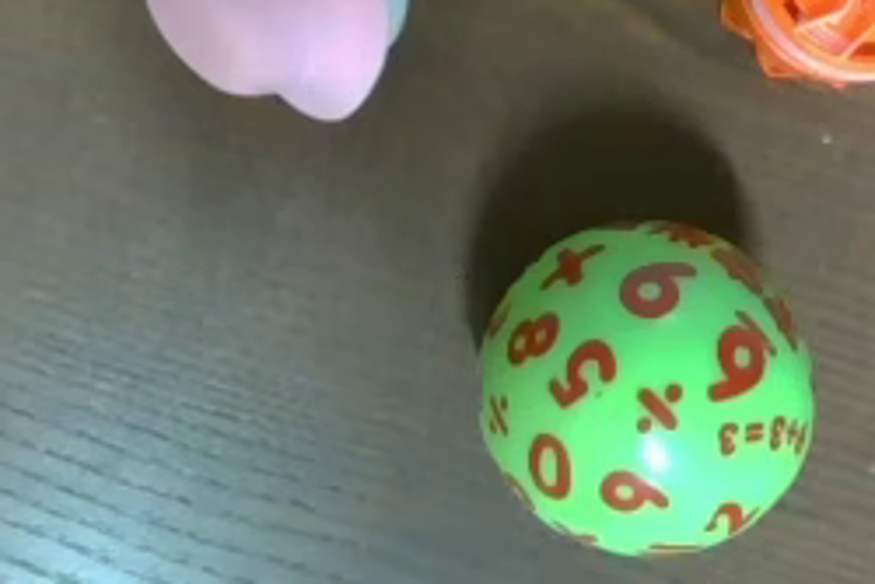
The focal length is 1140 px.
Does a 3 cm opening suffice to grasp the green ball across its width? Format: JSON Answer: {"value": false}
